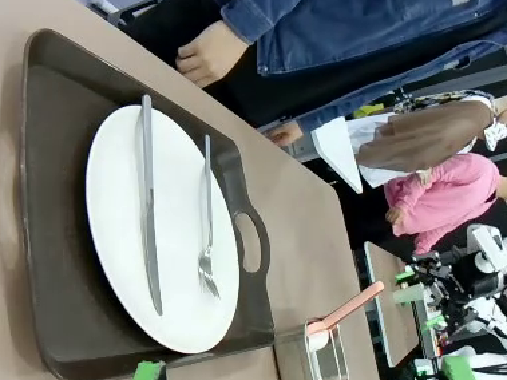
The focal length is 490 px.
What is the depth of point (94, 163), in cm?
38.1
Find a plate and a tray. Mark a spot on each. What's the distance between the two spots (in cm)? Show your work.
Plate: pixel (195, 319), depth ≈ 48.2 cm
Tray: pixel (91, 343), depth ≈ 35.6 cm
Offset in the image plane ≈ 6.0 cm
Depth offset = 48.2 - 35.6 = 12.6 cm
Total distance = sqrt(offset in the image plane^2 + depth offset^2) = sqrt(6.0^2 + 12.6^2) = 14.0 cm
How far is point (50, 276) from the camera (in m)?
0.33
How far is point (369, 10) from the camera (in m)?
0.74
